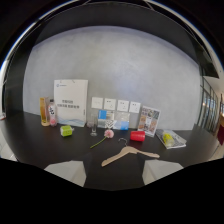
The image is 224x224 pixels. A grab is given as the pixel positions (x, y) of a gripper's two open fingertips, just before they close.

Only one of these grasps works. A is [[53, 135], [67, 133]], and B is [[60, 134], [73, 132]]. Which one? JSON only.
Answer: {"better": "B", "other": "slips"}

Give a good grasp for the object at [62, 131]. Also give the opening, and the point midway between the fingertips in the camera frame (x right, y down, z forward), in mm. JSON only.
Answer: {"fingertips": [[60, 132], [73, 130]], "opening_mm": 87, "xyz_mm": [-286, 120, 490]}

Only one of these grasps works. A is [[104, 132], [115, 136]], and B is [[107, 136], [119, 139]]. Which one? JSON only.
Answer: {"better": "A", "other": "slips"}

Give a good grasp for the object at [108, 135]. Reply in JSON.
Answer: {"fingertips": [[103, 133], [114, 136]]}

